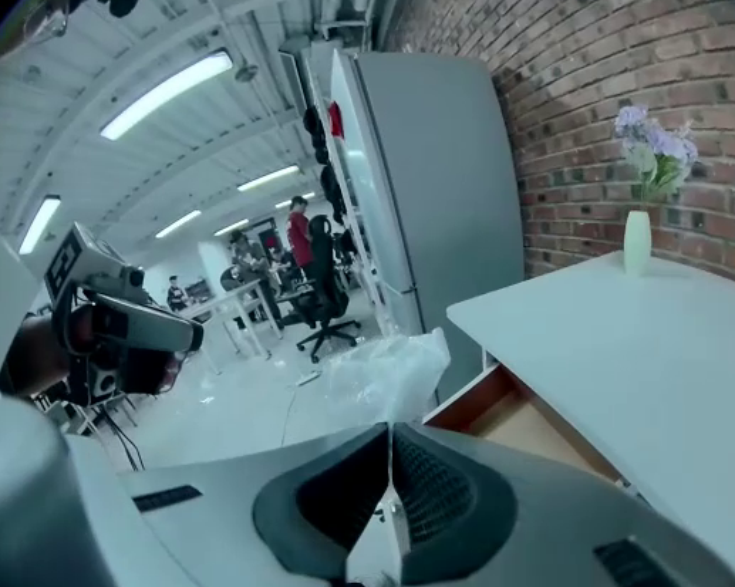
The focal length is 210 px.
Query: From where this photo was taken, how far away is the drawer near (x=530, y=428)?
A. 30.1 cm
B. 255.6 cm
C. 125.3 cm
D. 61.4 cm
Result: A
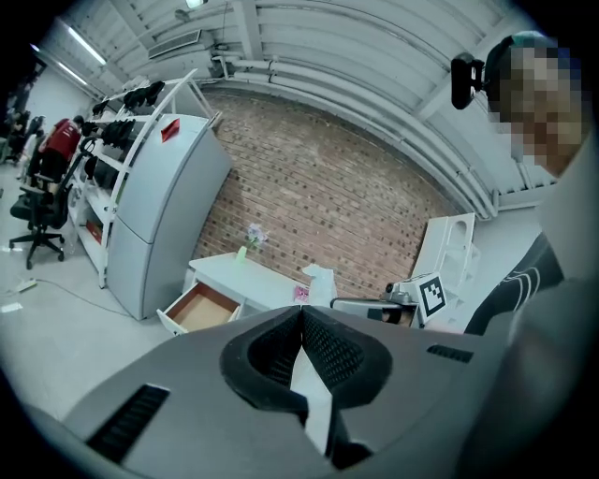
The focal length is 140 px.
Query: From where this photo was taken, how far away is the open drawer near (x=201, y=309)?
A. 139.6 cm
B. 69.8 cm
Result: B
